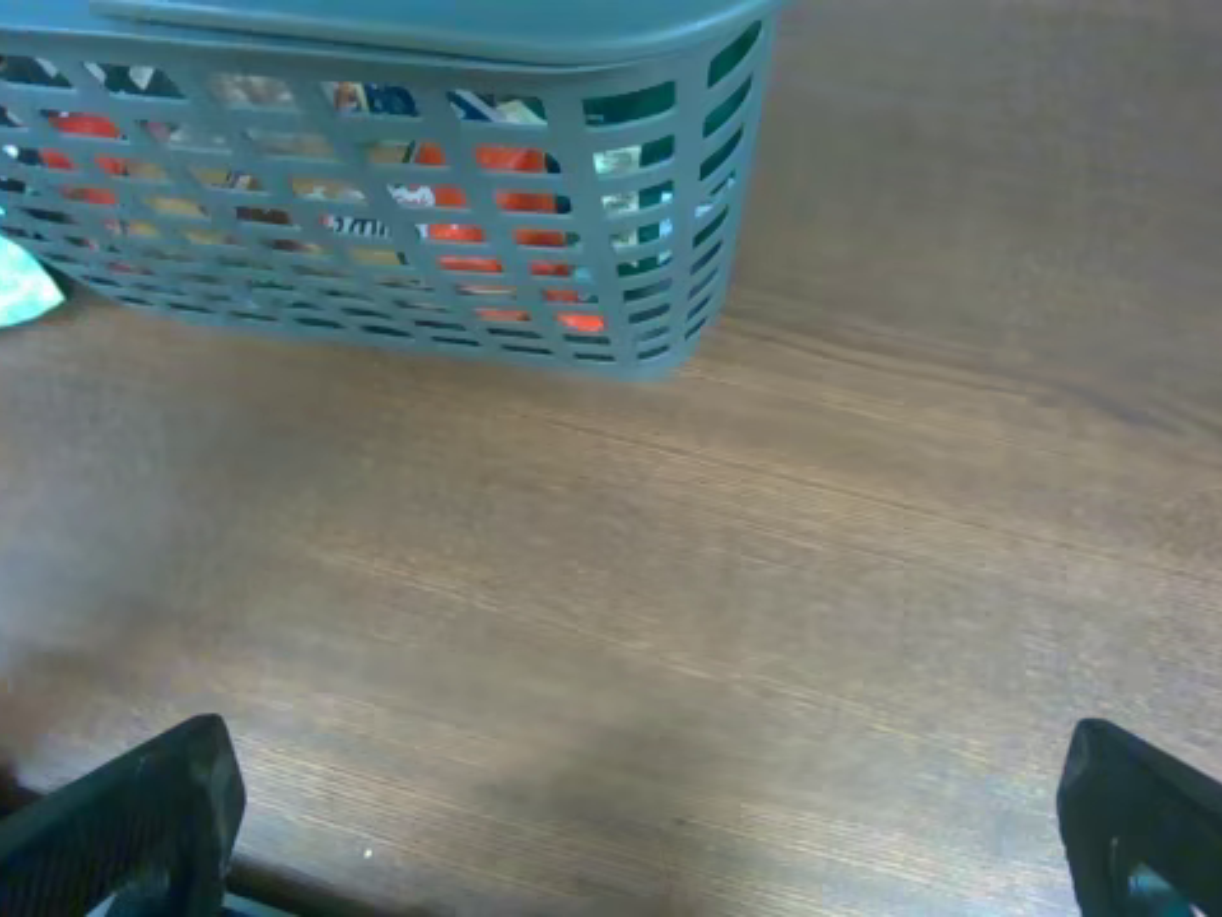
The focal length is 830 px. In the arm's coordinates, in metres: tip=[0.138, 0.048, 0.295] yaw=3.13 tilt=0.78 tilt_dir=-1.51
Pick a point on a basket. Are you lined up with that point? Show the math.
Basket: pixel (418, 179)
Going straight down, the gripper lands at: (699, 755)
Offset right in the image: about -0.083 m
Offset up in the image: about 0.171 m
Image right, in the arm's axes = (cos(yaw), sin(yaw)) = (cos(3.13), sin(3.13)) = (-1.000, 0.012)
Image up, in the arm's axes = (-sin(yaw), cos(yaw)) = (-0.012, -1.000)
Move = offset right * image right + offset up * image up = -0.083 * (-1.000, 0.012) + 0.171 * (-0.012, -1.000) = (0.081, -0.172) m
Goal = tip + move = (0.138, 0.048) + (0.081, -0.172) = (0.219, -0.124) m
Length of the move = sqrt(0.081^2 + (-0.172)^2) = 0.190 m
Lined up (within 0.02 m)? 0.190 >= 0.02, so no
